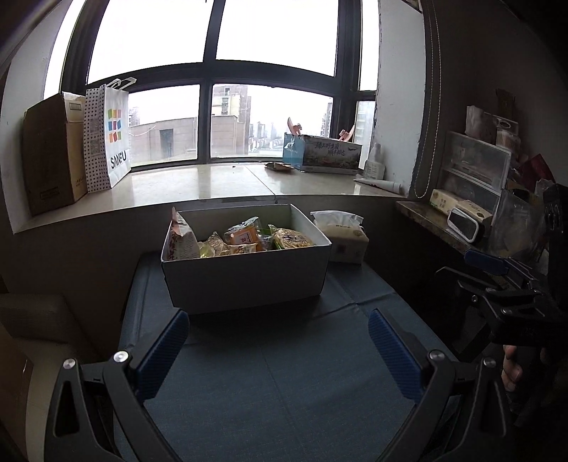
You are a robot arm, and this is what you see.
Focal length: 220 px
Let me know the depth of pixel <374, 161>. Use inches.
Pixel <374, 161> sits about 33 in away.
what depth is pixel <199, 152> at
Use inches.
That's 36 in.
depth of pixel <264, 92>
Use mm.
Somewhere near 888 mm.
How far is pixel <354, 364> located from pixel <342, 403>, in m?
approx 0.07 m
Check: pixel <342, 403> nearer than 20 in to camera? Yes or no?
yes
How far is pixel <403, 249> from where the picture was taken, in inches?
That's 34 in.
